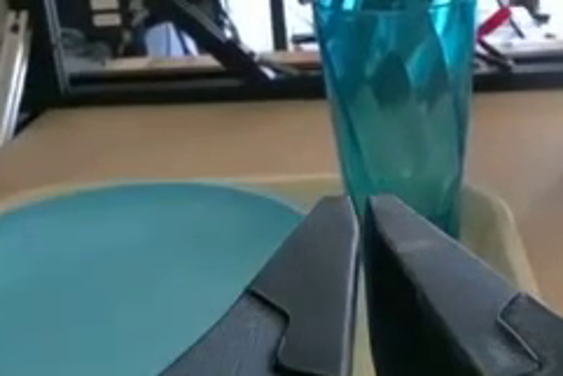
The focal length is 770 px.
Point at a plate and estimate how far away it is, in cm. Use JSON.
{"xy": [66, 295], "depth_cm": 44.6}
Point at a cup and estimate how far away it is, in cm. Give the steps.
Pixel: (393, 22)
Edge pixels: (329, 99), (469, 107)
Size in pixels = √((469 − 329)² + (107 − 99)²) = 140 px
Real size ≈ 8.0 cm
Distance from the camera = focal length × real size ÷ size in pixels = 770 × 8.0 ÷ 140 = 44.0 cm
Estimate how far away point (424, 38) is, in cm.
40.8
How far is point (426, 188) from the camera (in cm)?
44.9
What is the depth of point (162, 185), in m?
0.517
